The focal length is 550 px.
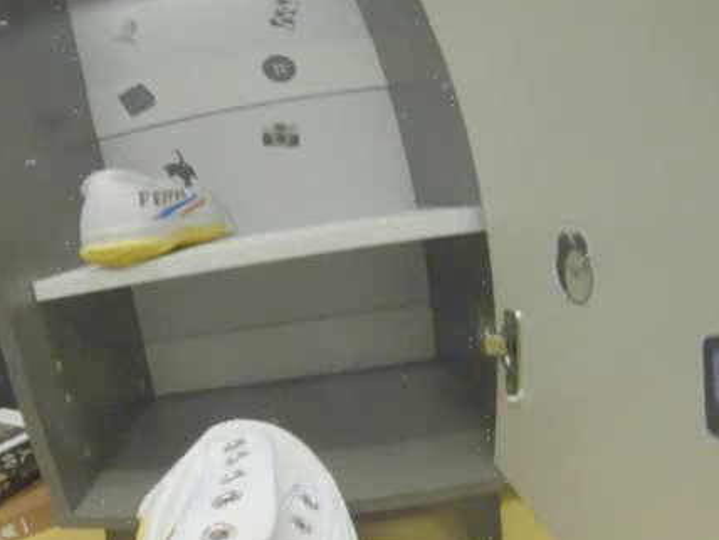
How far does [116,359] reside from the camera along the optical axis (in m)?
0.487

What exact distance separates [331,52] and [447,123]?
230mm

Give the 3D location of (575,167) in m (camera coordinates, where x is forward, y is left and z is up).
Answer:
(0.246, -0.107, 0.057)

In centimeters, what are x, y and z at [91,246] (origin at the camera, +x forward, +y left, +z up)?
(35.0, 18.2, 2.3)

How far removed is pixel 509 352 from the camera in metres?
0.347

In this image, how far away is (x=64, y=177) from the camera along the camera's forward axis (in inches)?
17.98

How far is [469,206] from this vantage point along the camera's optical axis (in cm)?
43.9

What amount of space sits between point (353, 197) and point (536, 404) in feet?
1.189

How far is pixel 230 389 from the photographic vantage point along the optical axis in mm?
593

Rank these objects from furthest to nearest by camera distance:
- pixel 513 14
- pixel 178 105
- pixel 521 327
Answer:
pixel 178 105, pixel 521 327, pixel 513 14

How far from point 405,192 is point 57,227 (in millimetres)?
367

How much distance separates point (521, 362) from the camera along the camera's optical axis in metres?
0.334

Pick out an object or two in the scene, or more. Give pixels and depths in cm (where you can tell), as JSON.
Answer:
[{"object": "white shoe", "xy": [257, 520]}, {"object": "bottom shelf", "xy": [383, 436], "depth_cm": 44.3}, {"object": "cabinet door", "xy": [669, 234]}]

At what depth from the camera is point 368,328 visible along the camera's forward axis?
24.52 inches

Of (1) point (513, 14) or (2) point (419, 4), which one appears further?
(2) point (419, 4)

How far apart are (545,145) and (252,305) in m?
0.416

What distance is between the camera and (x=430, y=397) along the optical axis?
1.703 feet

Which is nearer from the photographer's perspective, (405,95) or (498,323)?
(498,323)
